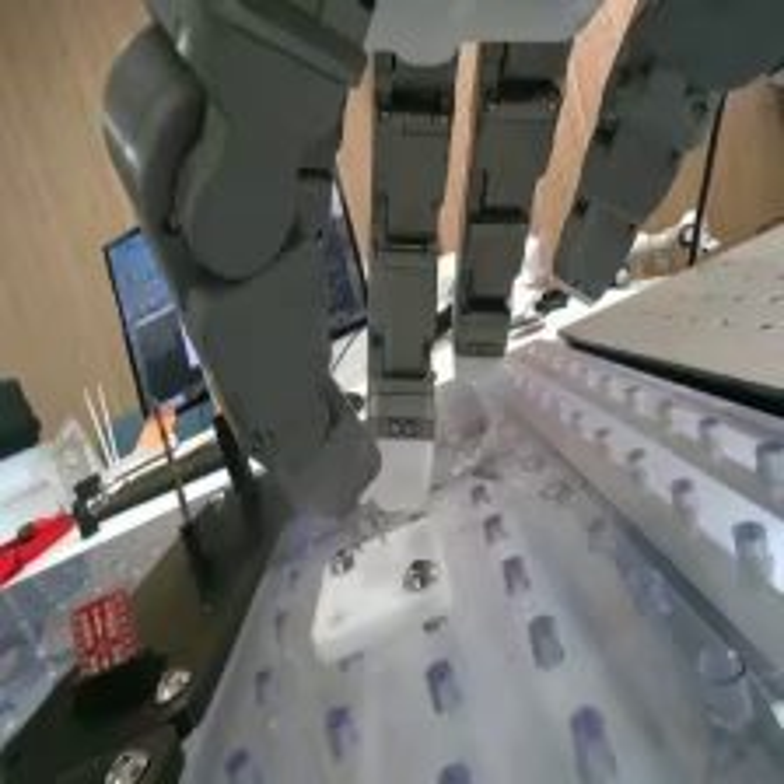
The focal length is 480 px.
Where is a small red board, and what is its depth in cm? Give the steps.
Pixel: (103, 635)
Endpoints: (76, 638), (131, 627)
Span in pixels = √((131 − 76)² + (638 − 627)²) = 56 px
Actual span ≈ 1.8 cm
Distance from the camera = focal length × actual span / span in pixels = 480 × 1.8 / 56 = 15.4 cm
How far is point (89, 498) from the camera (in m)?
0.992
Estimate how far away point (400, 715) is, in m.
0.104
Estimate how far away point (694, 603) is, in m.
0.098
